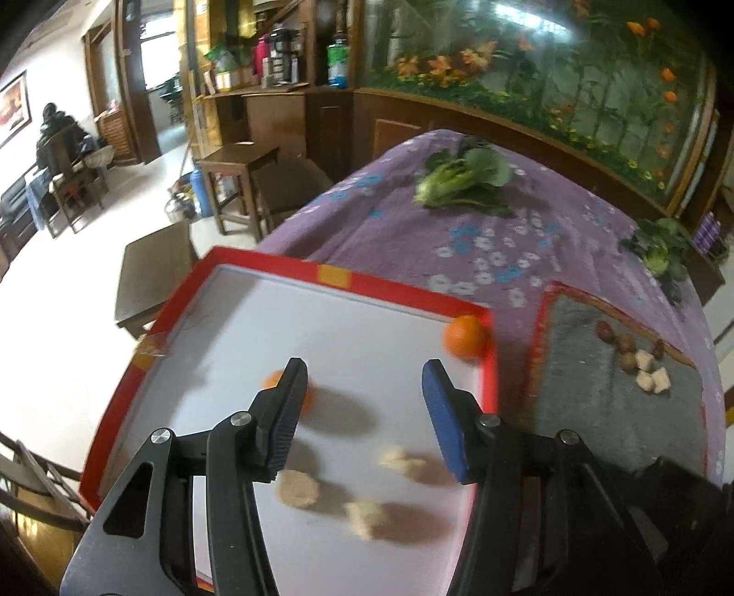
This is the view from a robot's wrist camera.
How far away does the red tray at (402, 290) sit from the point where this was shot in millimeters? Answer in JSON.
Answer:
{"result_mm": 230}
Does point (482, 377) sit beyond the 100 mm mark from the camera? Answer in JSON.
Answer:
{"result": true}
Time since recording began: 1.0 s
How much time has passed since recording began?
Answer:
1.0 s have passed since recording began.
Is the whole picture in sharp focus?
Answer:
No, the picture is soft, and the items in the tray nearest the gripper look blurry.
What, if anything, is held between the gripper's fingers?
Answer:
The gripper doesn't appear to be holding anything.
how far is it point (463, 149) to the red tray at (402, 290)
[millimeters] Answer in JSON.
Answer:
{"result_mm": 342}
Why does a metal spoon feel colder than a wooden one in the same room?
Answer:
Metal conducts heat away from your hand faster than wood does, so it feels colder even at the same temperature.
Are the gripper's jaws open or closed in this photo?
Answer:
The jaws are open, with a wide gap between the two fingers.
